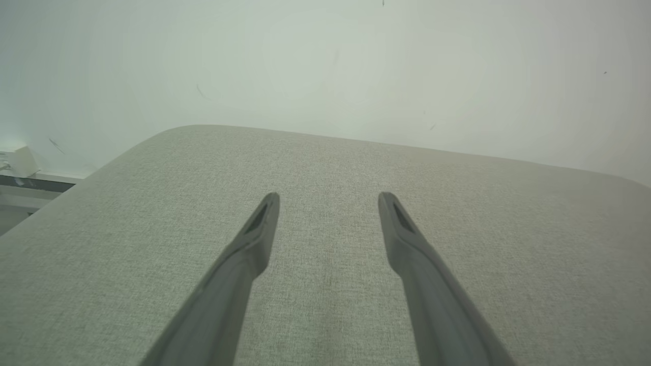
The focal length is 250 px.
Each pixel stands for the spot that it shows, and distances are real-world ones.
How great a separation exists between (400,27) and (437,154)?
11.86 inches

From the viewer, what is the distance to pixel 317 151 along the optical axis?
397 mm

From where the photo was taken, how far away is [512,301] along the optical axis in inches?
8.18

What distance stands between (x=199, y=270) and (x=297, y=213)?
10.6 centimetres

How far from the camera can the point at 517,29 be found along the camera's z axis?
1.689 ft

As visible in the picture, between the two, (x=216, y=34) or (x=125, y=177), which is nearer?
(x=125, y=177)

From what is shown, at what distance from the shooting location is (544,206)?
0.327m

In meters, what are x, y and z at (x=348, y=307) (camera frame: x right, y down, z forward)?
(0.017, 0.089, 0.192)

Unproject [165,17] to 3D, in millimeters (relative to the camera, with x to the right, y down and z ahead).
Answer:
(-360, -393, 521)

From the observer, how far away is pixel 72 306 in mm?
173

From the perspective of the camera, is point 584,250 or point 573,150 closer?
point 584,250

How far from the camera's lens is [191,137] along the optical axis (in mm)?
421

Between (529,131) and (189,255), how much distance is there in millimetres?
810

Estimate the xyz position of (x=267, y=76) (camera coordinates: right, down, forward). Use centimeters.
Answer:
(-14.2, -28.2, 58.5)

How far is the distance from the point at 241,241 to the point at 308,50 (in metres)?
0.585

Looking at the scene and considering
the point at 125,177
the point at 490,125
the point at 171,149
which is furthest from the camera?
the point at 490,125

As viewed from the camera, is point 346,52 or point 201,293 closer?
point 201,293

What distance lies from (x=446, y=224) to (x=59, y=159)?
1070 mm

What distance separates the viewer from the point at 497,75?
0.566 m

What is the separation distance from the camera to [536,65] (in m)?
0.551

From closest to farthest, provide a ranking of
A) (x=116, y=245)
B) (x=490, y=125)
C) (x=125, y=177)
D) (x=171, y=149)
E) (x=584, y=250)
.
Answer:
(x=116, y=245) → (x=584, y=250) → (x=125, y=177) → (x=171, y=149) → (x=490, y=125)

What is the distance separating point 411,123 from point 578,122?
44.2cm

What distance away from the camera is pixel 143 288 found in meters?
0.189
